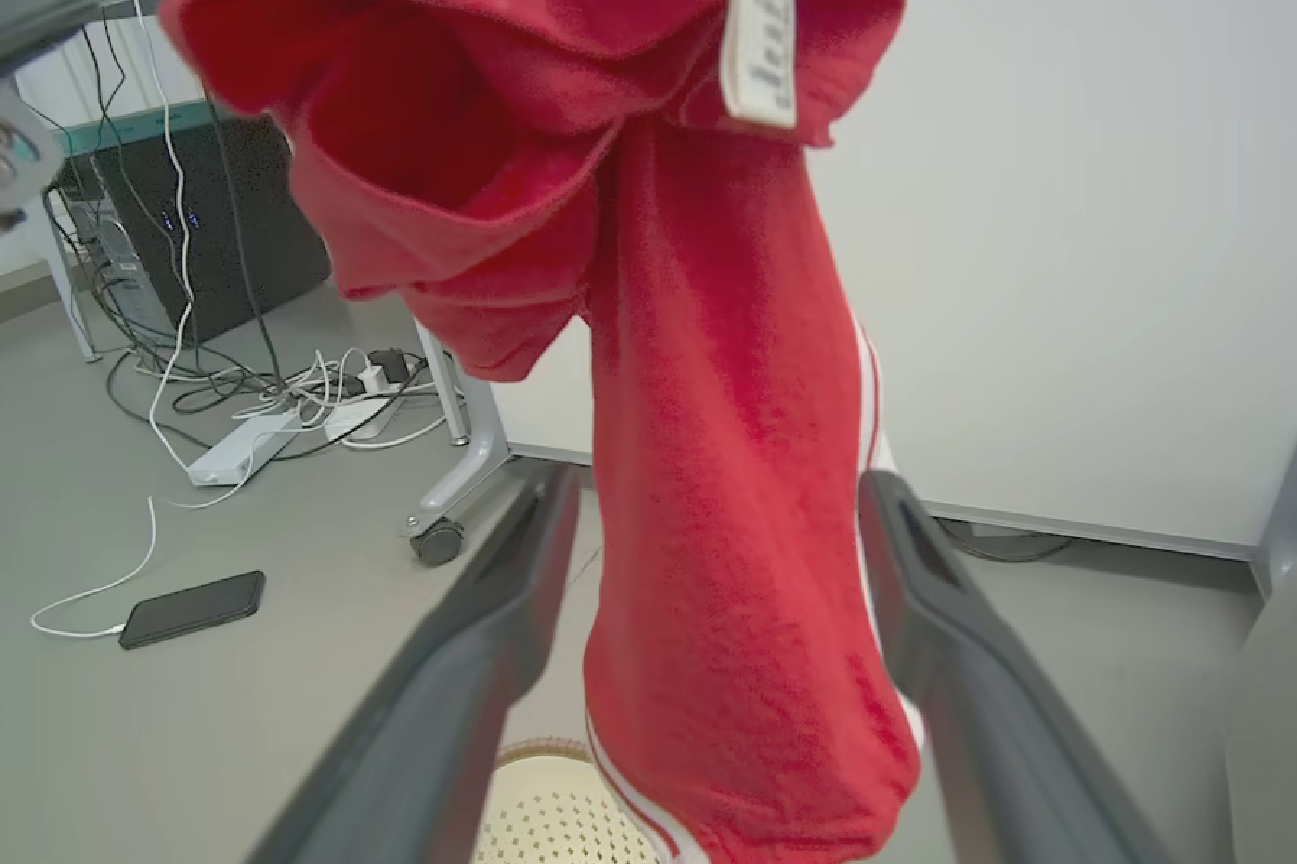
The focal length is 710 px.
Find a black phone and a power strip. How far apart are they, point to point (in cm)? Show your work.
Black phone: at (192, 610), depth ~ 87.4 cm
Power strip: at (240, 441), depth ~ 121.2 cm
Difference across the image ~ 27.8 cm
Depth difference = 121.2 - 87.4 = 33.8 cm
Straight-line distance = sqrt(difference across the image**2 + depth difference**2) = sqrt(27.8**2 + 33.8**2) = 43.8 cm
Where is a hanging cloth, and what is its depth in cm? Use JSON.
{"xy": [730, 515], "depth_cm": 13.3}
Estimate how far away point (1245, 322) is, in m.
0.596
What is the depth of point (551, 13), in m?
0.080
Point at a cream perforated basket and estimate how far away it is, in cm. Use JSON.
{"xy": [556, 831], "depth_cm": 52.3}
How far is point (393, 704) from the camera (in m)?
0.066
